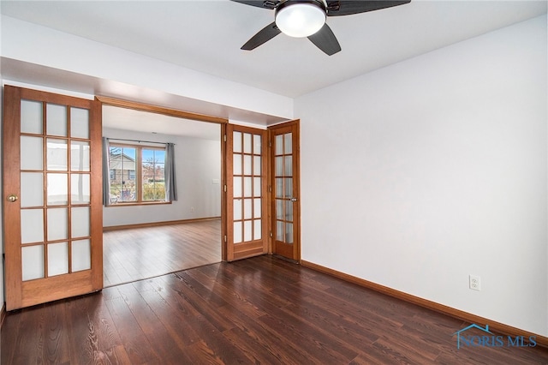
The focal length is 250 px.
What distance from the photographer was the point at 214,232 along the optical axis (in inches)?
243

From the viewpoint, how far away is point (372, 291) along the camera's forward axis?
2.96 metres

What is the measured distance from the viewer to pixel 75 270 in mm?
2766

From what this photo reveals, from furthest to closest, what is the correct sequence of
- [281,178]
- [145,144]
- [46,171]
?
[145,144], [281,178], [46,171]

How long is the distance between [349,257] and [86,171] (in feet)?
10.8

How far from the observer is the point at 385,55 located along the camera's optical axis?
8.75 ft

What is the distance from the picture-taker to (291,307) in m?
2.56

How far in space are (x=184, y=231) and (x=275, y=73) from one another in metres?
4.62

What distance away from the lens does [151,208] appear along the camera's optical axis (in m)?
7.06

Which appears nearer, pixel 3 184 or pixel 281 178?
pixel 3 184

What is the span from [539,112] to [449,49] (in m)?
0.95

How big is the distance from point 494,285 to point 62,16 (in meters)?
4.27

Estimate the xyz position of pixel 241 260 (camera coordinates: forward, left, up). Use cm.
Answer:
(409, 52, -126)

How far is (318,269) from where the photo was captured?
3652 mm

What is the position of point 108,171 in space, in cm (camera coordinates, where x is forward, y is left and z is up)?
(642, 419, 27)

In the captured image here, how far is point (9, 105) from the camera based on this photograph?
7.82 feet

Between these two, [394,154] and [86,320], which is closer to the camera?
[86,320]

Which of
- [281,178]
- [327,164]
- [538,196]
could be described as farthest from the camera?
[281,178]

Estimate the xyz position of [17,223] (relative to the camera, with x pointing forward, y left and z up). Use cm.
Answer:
(242, 245, -39)

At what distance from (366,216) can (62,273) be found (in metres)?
3.45

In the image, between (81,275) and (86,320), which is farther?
(81,275)

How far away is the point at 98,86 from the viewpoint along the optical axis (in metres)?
2.64

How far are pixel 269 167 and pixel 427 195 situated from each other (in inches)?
100
